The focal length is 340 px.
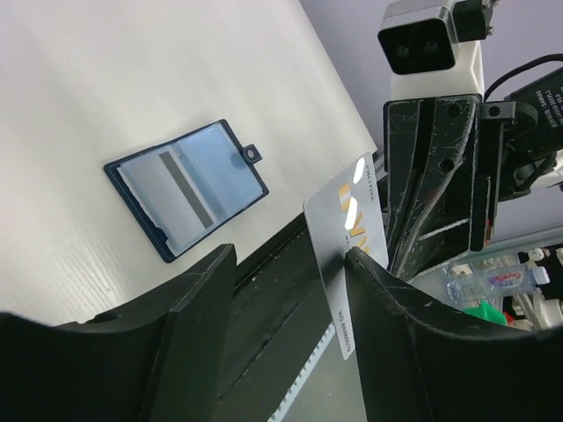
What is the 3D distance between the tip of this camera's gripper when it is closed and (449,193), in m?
0.131

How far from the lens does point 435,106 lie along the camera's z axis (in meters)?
0.214

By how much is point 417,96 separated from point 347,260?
5.91 inches

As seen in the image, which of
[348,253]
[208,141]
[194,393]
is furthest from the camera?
[208,141]

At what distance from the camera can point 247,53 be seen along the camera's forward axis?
1.663 ft

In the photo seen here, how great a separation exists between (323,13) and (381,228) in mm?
703

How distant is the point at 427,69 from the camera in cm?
22.4

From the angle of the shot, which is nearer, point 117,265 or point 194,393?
point 194,393

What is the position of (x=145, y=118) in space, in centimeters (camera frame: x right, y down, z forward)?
(-14.1, -9.4, 34.4)

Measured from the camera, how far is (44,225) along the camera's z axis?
0.252 metres

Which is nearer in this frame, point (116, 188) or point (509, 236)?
point (116, 188)

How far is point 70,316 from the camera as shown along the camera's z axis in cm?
24.6

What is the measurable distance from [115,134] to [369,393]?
307mm

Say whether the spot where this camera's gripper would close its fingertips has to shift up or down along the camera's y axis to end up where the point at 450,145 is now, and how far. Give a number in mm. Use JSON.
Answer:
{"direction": "up", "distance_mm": 58}

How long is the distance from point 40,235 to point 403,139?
10.37 inches

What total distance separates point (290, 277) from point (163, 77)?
271 millimetres

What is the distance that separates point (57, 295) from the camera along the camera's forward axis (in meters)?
0.244

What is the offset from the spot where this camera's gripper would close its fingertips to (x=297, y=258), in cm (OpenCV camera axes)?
(1.4, 4.0, 28.8)

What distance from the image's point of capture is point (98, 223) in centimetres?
28.0

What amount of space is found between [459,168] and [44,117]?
1.033 feet

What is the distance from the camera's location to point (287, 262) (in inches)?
16.60

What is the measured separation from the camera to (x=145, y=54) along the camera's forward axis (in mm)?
370

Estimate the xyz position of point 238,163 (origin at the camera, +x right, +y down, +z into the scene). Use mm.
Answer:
(-54, -56, 394)

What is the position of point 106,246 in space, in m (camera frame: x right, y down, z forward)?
(-0.146, 0.029, 0.279)

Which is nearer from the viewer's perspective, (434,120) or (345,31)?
(434,120)

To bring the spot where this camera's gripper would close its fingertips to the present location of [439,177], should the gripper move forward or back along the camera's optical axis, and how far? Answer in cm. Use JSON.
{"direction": "forward", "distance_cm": 4.9}

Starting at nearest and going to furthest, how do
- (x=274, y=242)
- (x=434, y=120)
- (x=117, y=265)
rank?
(x=434, y=120), (x=117, y=265), (x=274, y=242)
